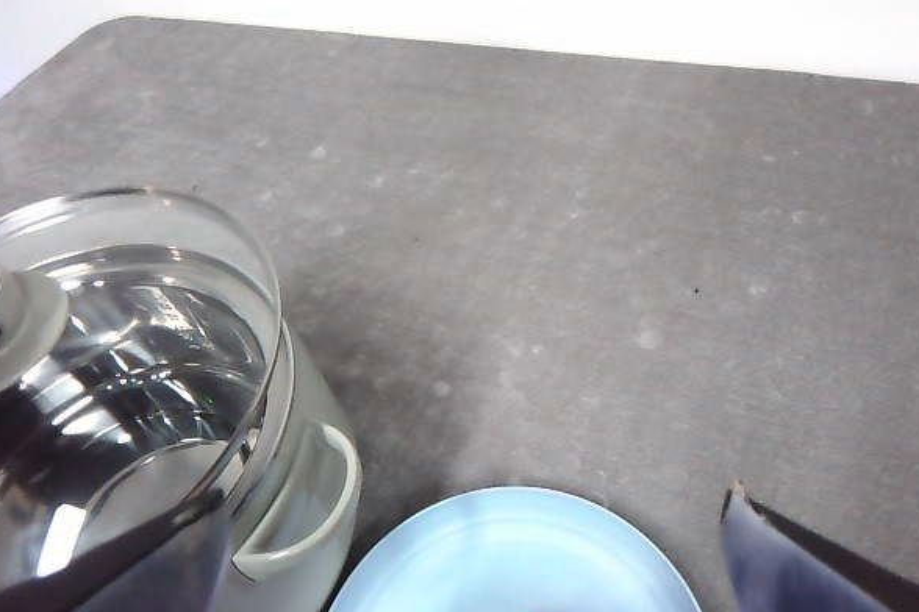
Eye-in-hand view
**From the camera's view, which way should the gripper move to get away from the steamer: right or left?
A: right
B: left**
A

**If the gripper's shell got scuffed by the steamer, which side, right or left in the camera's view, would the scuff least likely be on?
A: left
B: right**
B

